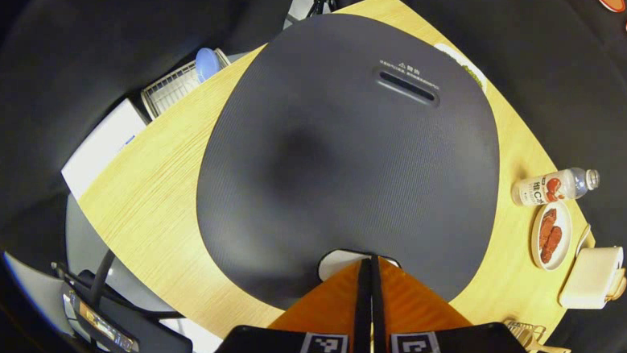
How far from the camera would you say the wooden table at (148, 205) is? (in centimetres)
around 28.0 centimetres
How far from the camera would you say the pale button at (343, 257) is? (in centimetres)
around 13.3 centimetres
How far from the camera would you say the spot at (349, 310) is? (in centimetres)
around 8.7 centimetres
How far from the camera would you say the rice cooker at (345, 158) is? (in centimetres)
around 13.7 centimetres
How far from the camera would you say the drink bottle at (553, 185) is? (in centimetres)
around 31.0 centimetres
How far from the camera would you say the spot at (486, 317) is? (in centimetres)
around 34.6 centimetres
